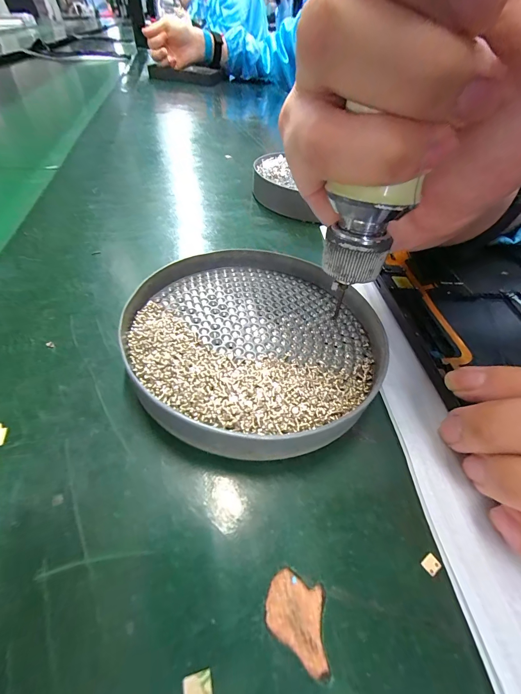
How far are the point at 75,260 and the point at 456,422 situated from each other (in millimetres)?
213

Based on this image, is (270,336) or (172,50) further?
(172,50)

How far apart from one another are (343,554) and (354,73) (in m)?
0.134

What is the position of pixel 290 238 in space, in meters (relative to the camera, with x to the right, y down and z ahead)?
(0.023, -0.084, 0.227)

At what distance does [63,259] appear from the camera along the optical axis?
0.581 ft

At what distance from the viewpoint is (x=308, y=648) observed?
0.252 ft

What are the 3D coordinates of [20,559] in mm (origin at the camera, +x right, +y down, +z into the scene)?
(-66, 58, 81)

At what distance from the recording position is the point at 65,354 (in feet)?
0.429

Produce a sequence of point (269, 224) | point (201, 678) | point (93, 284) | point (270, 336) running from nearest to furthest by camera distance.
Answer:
point (201, 678) → point (270, 336) → point (93, 284) → point (269, 224)

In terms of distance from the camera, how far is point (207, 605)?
7.9cm

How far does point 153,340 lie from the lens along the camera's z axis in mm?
127

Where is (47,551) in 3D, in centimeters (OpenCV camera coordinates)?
(-6.0, 5.8, 8.3)

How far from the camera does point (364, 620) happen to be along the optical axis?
7.9 cm

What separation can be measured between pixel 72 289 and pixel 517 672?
0.220 m

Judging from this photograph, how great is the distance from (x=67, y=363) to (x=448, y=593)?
158 mm

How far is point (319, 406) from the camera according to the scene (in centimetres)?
11.0

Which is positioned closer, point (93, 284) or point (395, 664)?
point (395, 664)

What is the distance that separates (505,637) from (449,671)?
0.018 m

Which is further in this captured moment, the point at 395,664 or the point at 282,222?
the point at 282,222

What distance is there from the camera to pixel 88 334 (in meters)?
0.140

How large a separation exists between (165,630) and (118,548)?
2.4 centimetres

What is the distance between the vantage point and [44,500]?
0.300 feet

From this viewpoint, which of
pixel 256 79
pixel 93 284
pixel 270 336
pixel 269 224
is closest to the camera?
pixel 270 336
